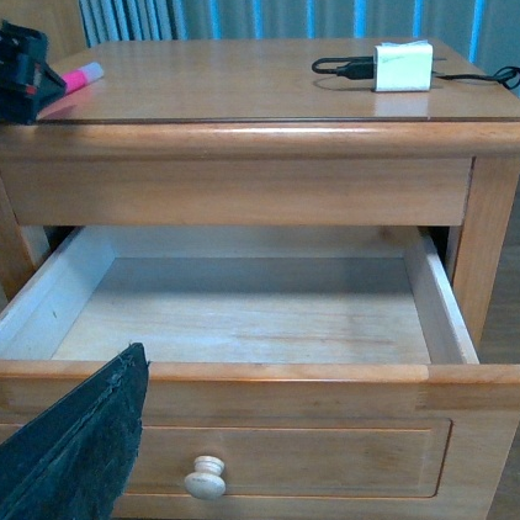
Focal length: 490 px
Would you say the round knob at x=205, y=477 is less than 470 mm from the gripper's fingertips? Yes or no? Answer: Yes.
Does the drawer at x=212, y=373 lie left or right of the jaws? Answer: Left.
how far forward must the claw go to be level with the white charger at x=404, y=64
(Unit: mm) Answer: 361 mm.
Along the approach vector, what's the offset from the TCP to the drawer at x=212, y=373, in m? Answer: 0.122 m.
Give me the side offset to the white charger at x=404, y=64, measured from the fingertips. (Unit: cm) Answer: Right by 7.9 cm.
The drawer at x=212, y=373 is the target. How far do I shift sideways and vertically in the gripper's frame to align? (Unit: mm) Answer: Left by 57 mm; down by 126 mm.
